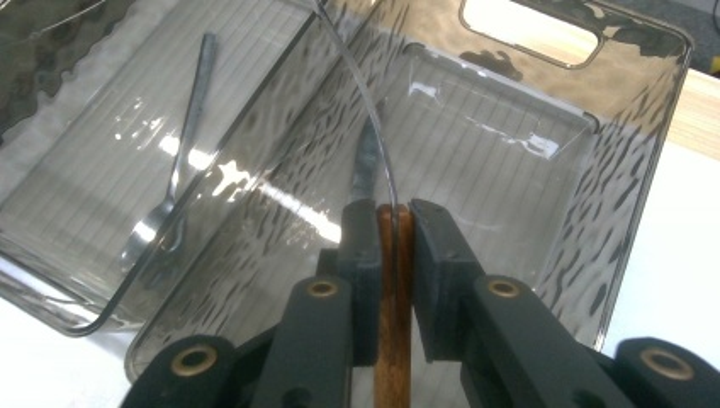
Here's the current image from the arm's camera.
Prompt: Range to the bin at (593, 213) (meters)? Reply in plain English.
Response: Roughly 0.194 m.

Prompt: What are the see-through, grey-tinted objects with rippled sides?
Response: Plastic trays

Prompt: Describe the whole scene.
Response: Smoky, see-through plastic trays with rippled sides sit side by side on a pale surface, with metal utensils lying in them. In the foreground, a black gripper with brass-coloured rings at its joints is closed around a brown handle that has a thin metal part extending from it. Bright reflections shine off the plastic.

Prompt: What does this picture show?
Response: A dark robot gripper holds a utensil by its brown handle above clear, smoky-tinted plastic trays with metal utensils in them.

Prompt: How far does pixel (605, 89) lie from the point of view of this shot (meters)? Reply in plain English.
Response: Roughly 0.235 m from the viewpoint.

